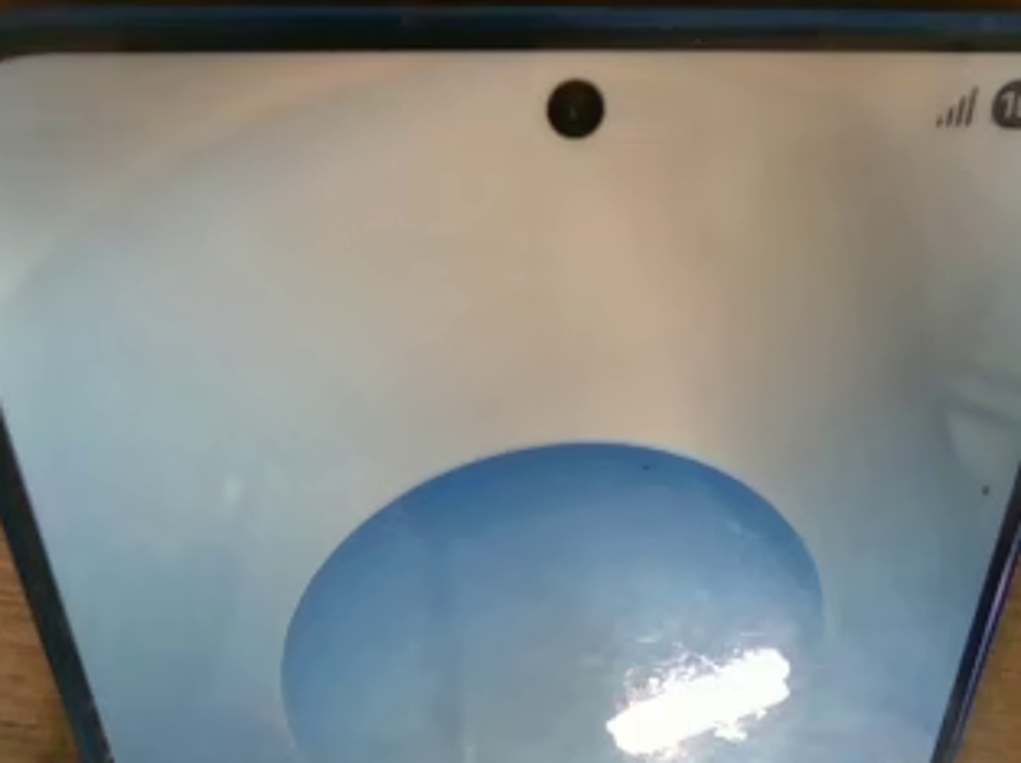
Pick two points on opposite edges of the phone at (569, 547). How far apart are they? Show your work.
Physical size ~ 8.3 cm
Endpoints: (11, 547), (1016, 547)
Size in pixels = 1016 - 11 = 1005 px
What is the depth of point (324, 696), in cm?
8.9
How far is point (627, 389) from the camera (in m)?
0.08
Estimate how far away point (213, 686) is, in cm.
8.6
